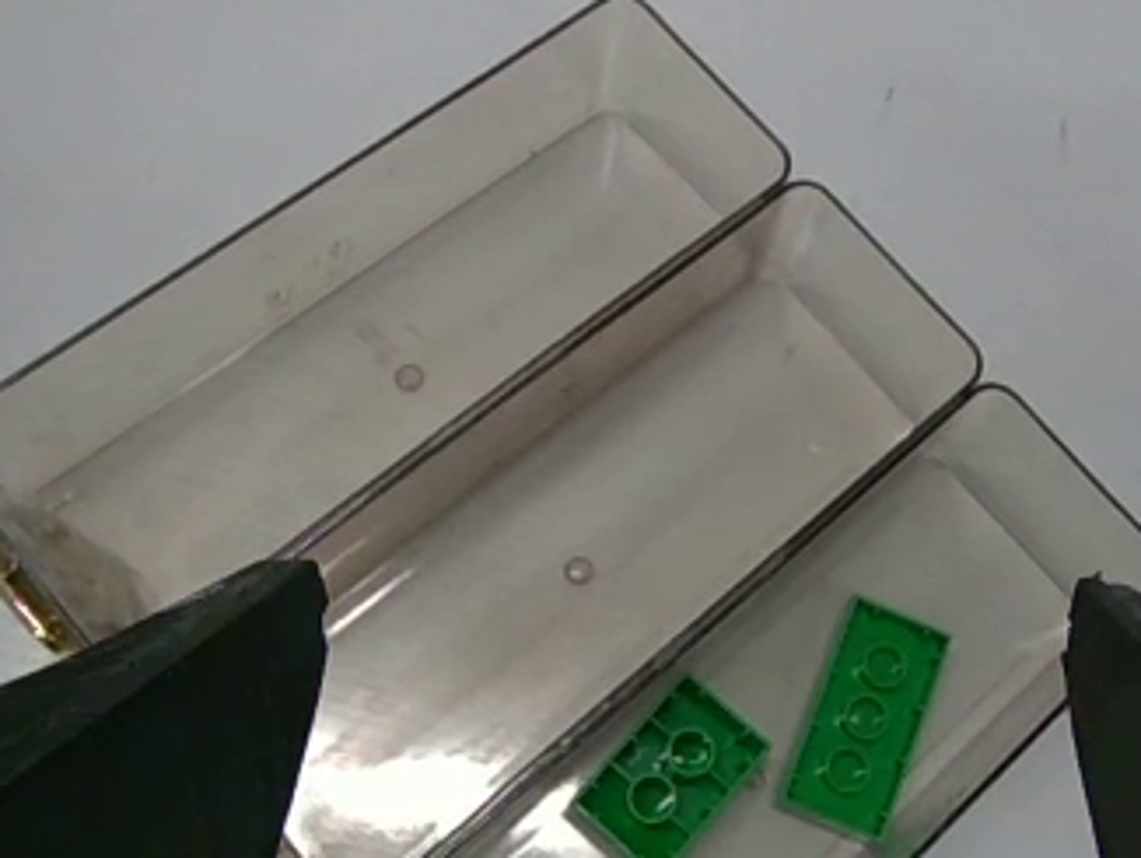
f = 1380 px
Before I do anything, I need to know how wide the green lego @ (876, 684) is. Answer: around 3.0 cm
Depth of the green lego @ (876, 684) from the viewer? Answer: around 39.4 cm
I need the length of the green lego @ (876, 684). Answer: around 6.3 cm
